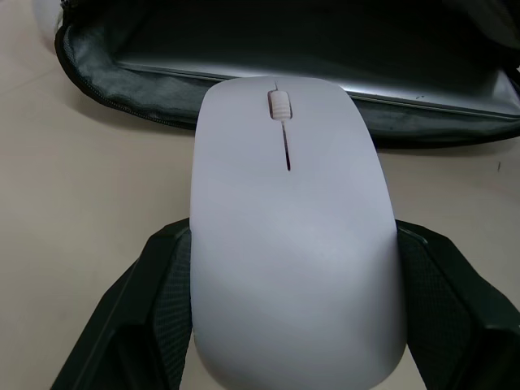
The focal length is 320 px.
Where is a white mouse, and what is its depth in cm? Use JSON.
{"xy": [298, 294], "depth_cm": 7.4}
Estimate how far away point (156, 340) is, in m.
0.061
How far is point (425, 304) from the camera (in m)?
0.070
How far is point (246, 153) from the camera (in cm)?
9.4
